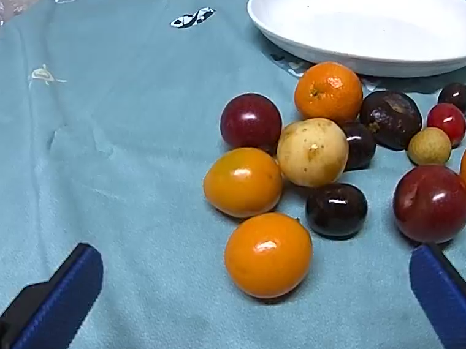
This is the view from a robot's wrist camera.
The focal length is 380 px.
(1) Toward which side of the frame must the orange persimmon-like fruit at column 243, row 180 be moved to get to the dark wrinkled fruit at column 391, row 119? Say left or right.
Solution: Right
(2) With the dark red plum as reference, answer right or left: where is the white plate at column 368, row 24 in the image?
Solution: Right
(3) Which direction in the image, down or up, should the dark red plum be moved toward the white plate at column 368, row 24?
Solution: Up
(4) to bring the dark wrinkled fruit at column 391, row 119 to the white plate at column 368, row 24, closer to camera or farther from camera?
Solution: Farther
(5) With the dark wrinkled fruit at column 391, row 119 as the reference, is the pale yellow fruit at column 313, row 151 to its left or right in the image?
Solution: Left
